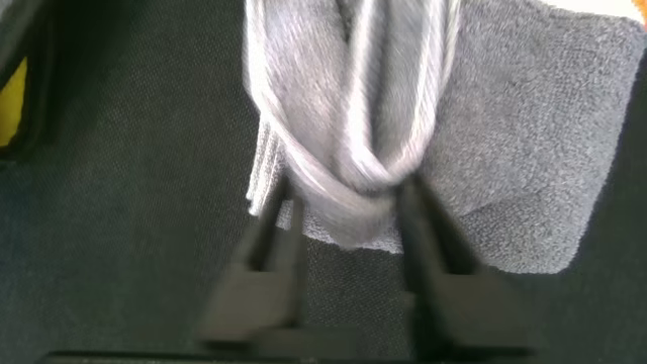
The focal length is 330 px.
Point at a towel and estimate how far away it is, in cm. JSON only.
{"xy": [524, 116], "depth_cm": 15.3}
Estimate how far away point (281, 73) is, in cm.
13.3
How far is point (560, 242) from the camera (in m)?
0.159
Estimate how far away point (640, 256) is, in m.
0.173
